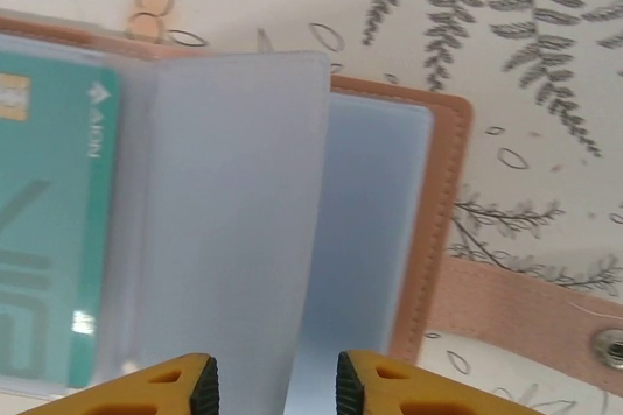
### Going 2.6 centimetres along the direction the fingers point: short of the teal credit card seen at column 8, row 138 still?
Yep.

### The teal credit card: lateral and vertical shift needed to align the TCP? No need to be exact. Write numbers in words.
Left: seven centimetres, then up: four centimetres.

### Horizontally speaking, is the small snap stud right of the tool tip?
Yep.

